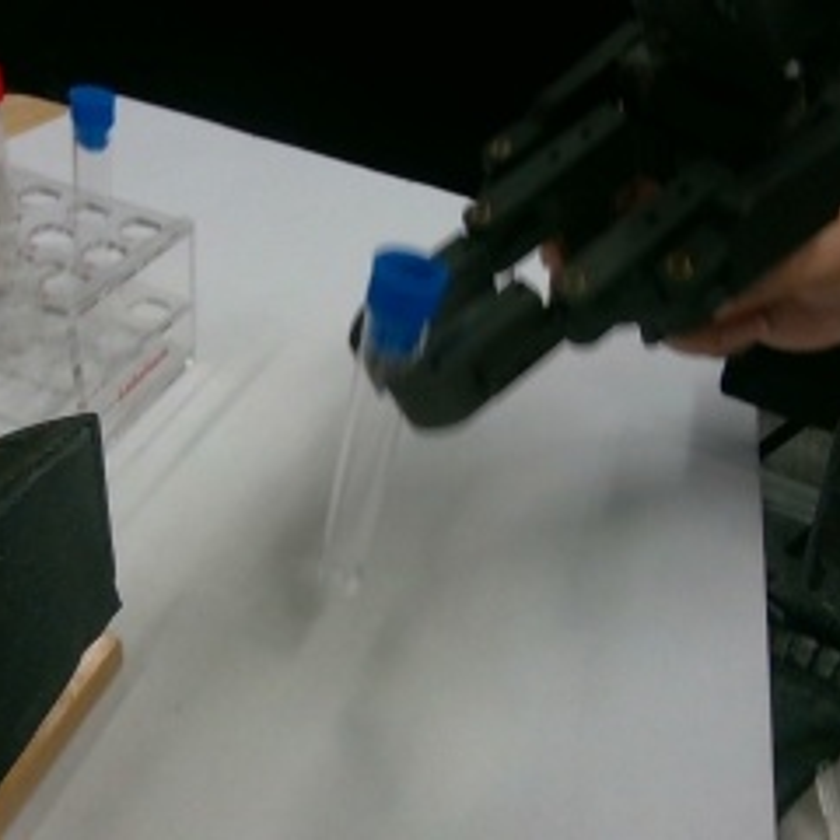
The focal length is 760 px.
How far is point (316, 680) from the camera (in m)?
0.246
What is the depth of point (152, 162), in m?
0.516
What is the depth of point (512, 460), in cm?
34.2
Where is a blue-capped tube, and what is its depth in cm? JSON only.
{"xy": [400, 306], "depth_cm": 16.7}
